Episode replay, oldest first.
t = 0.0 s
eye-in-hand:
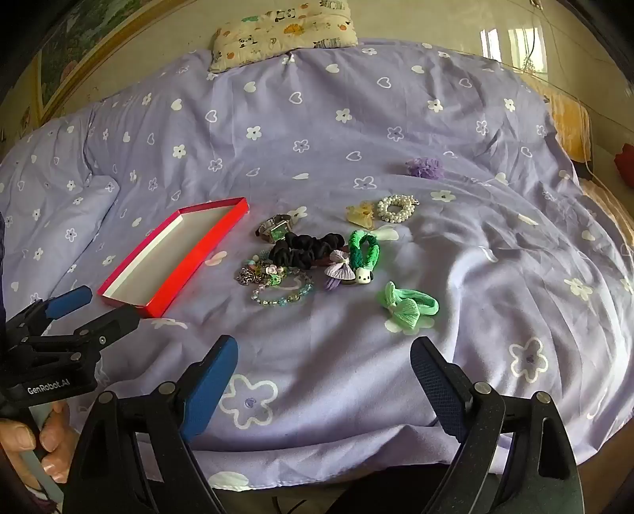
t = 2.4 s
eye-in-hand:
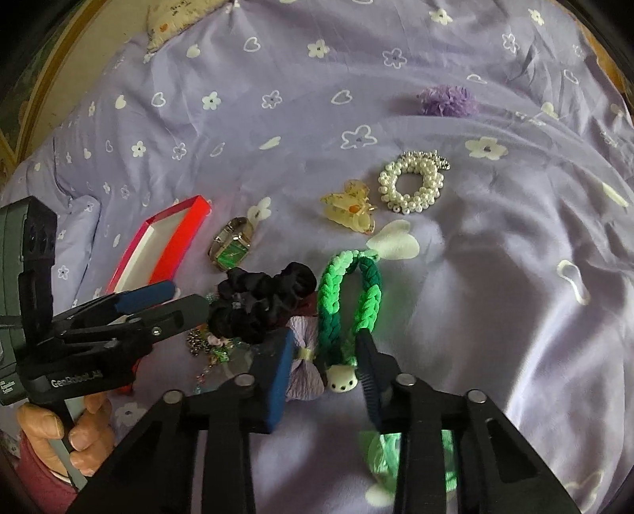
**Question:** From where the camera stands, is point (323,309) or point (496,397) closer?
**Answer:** Point (496,397).

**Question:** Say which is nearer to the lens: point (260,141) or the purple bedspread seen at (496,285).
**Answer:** The purple bedspread seen at (496,285).

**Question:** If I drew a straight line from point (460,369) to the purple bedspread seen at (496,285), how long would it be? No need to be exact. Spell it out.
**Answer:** Fifty-two millimetres.

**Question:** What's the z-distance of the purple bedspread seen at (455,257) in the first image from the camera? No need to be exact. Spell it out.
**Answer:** Two hundred twenty-two millimetres.

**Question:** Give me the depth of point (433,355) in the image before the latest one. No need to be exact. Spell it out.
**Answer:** Eighty-eight millimetres.

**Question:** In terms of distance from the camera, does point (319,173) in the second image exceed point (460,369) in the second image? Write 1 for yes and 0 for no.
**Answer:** 1

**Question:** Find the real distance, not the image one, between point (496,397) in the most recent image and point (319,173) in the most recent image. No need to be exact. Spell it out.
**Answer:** Two hundred thirty-nine millimetres.

